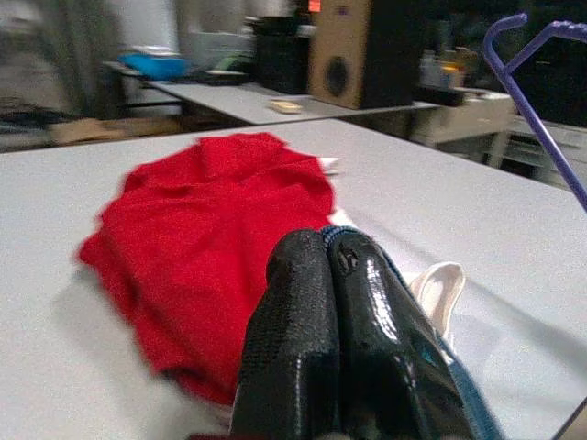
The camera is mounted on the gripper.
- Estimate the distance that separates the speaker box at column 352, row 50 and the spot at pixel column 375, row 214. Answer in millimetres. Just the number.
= 686
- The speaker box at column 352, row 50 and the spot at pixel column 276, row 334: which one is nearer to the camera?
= spot at pixel column 276, row 334
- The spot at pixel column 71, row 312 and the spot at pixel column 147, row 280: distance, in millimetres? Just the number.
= 80
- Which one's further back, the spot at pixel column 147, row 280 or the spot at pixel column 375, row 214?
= spot at pixel column 375, row 214
